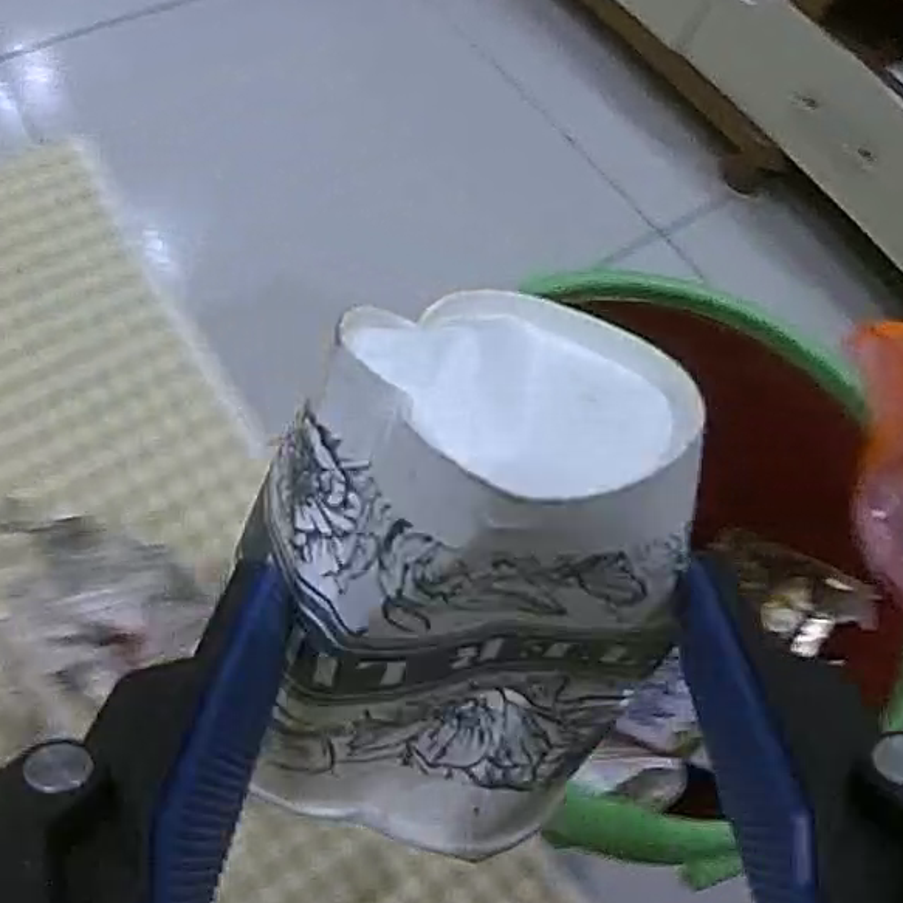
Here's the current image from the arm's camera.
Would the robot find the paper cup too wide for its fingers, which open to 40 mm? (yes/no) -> yes
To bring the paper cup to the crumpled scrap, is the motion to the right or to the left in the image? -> left
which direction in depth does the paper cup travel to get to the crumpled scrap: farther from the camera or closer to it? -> farther
